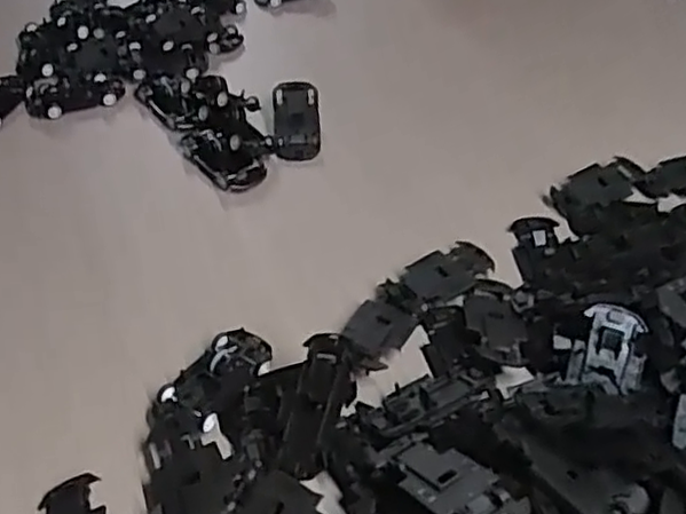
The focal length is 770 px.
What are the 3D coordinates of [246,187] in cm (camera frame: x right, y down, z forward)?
(-5.7, -4.2, 45.1)

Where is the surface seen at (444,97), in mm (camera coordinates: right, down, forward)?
(81, -128, 624)

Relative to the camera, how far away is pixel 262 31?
0.581 metres

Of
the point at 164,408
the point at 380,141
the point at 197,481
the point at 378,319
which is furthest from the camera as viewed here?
the point at 380,141

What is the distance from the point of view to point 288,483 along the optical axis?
12.38 inches

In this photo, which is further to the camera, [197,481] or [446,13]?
[446,13]

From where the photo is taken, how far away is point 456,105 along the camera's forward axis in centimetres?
62.8

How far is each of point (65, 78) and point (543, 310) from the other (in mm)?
336

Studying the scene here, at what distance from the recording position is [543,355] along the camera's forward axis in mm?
383

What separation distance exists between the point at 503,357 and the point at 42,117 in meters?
0.328

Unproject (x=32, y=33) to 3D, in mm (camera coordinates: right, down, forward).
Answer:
(-224, -162, 527)

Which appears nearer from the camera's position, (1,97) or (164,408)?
(164,408)

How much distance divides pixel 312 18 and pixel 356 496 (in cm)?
39.7

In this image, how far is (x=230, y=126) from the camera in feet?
1.528

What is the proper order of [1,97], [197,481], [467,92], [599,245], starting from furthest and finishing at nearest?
[467,92]
[1,97]
[599,245]
[197,481]

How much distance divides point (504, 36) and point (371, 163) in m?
0.196

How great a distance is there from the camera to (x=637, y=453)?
32.0 cm

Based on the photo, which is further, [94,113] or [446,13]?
[446,13]

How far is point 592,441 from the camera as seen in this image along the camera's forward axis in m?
0.319

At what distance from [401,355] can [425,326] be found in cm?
2.8

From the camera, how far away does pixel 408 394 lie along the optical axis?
1.181 ft

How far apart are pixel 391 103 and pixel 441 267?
211 mm

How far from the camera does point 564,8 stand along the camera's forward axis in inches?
26.66
